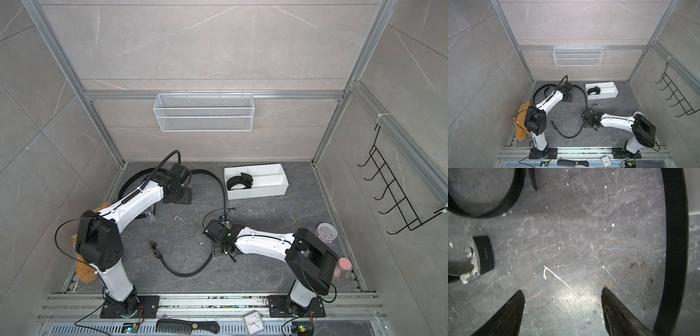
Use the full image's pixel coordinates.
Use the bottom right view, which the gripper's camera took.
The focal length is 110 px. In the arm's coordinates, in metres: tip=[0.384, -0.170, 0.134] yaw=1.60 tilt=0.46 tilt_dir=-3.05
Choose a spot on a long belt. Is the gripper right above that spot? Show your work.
Long belt: at (676, 228)
Where the gripper would land: (565, 264)
Offset right in the picture ≈ 0.198 m
Offset up in the picture ≈ 0.064 m
Picture right, in the arm's axes = (cos(yaw), sin(yaw)) = (cos(1.60), sin(1.60)) = (-0.029, 1.000)
Picture up, in the arm's axes = (-sin(yaw), cos(yaw)) = (-1.000, -0.029)
Move = offset right · picture right + offset up · picture up = 0.198 · (-0.029, 1.000) + 0.064 · (-1.000, -0.029) = (-0.070, 0.196) m
New position = tip + move = (0.384, -0.170) + (-0.070, 0.196) = (0.314, 0.026) m
Length of the move = √((-0.070)² + 0.196²) = 0.208 m
Lined up (within 0.02 m)? 0.208 ≥ 0.02, so no
